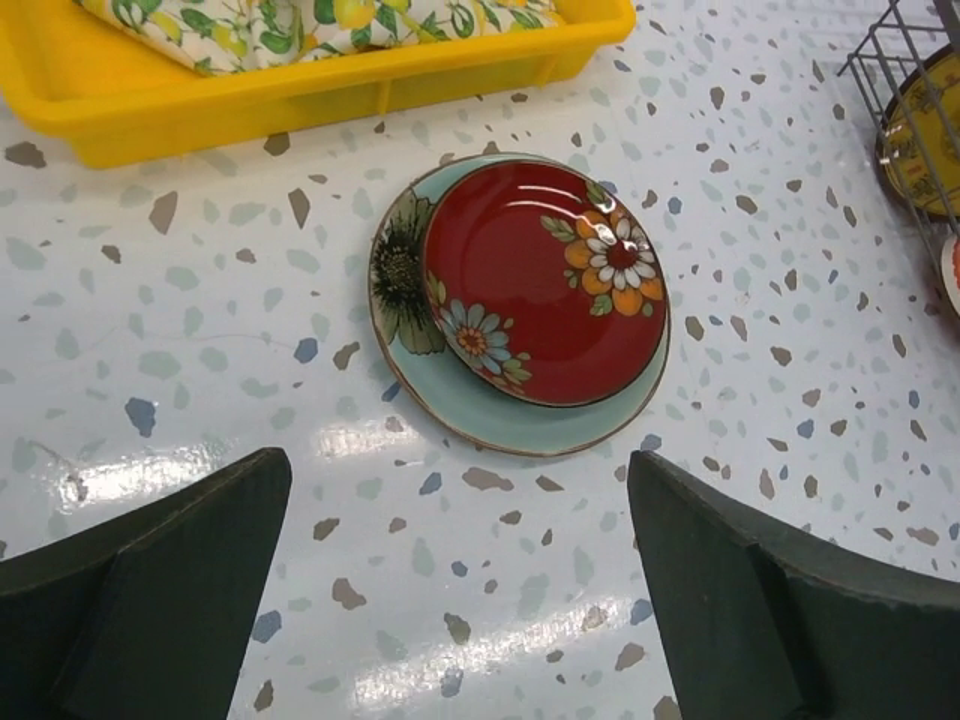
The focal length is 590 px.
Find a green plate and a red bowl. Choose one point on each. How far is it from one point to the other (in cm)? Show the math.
Green plate: pixel (504, 423), depth ≈ 33.3 cm
Red bowl: pixel (545, 278), depth ≈ 36.1 cm
Offset in the image plane ≈ 9.0 cm
Depth offset = 36.1 − 33.3 = 2.8 cm
Straight-line distance = √(offset in the image plane² + depth offset²) = √(9.0² + 2.8²) = 9.4 cm
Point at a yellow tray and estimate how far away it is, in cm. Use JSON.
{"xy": [78, 81], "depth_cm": 32.9}
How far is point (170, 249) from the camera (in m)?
0.322
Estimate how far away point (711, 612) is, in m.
0.094
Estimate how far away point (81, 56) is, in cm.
33.4
